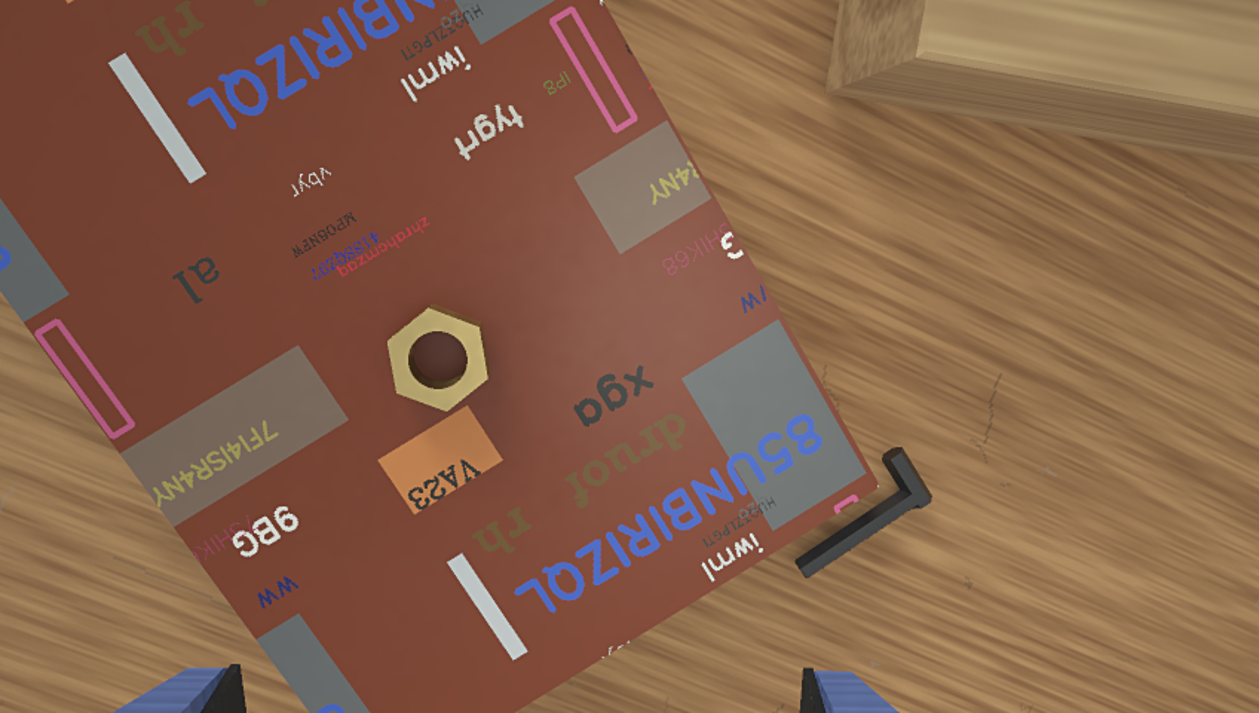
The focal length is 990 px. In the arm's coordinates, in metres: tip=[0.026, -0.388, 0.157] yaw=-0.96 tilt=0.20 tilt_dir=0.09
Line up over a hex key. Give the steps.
Hex key: pixel (875, 517)
Spot straight below the gripper: (524, 427)
Offset right in the image ≈ 0.090 m
Offset up in the image ≈ -0.030 m
Image right, in the arm's axes = (cos(yaw), sin(yaw)) = (cos(-0.96), sin(-0.96)) = (0.574, -0.819)
Image up, in the arm's axes = (-sin(yaw), cos(yaw)) = (0.819, 0.574)
Move = offset right * image right + offset up * image up = 0.090 * (0.574, -0.819) + (-0.030) * (0.819, 0.574) = (0.027, -0.091) m
Target = tip + move = (0.026, -0.388) + (0.027, -0.091) = (0.053, -0.479) m
Length of the move = sqrt(0.027^2 + (-0.091)^2) = 0.095 m
Already lined up (within 0.02 m)? 0.095 >= 0.02, so no
